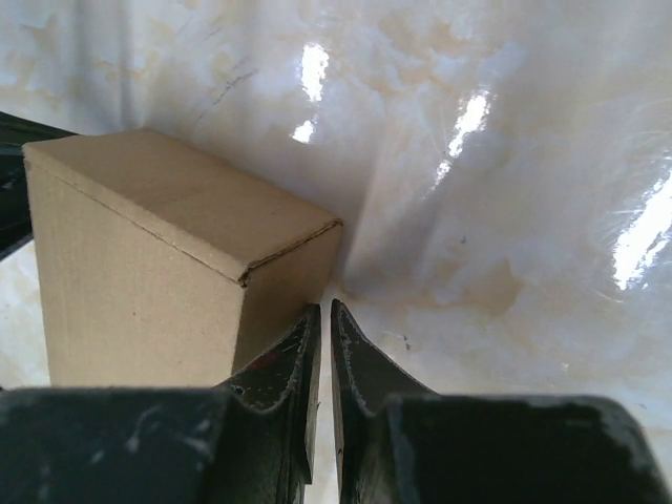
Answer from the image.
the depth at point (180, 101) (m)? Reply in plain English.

Approximately 0.158 metres.

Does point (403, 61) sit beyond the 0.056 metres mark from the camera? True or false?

True.

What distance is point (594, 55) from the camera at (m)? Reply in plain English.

0.097 metres or so.

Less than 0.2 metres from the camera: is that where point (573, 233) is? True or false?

True.

